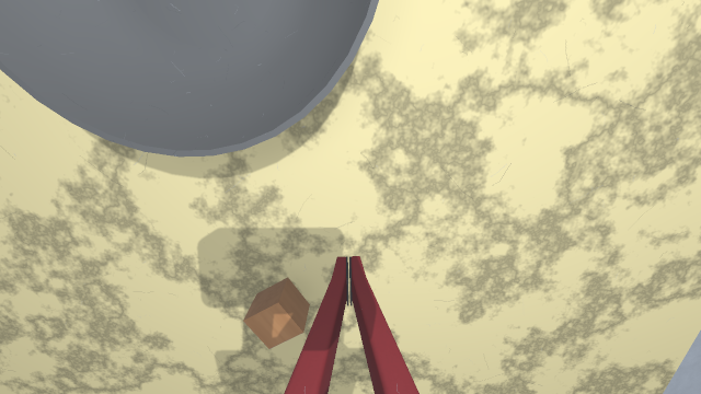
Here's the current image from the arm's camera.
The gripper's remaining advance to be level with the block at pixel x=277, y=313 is 0.012 m.
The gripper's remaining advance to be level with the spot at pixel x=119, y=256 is 0.044 m.
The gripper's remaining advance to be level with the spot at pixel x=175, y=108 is 0.025 m.
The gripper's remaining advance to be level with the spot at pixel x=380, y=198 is 0.040 m.
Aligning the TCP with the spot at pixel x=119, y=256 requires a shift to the left.
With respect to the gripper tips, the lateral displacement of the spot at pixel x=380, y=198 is 0.022 m to the right.
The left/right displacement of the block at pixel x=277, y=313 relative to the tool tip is 0.046 m to the left.
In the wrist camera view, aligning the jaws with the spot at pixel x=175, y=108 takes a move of 0.091 m to the left and 0.083 m up.
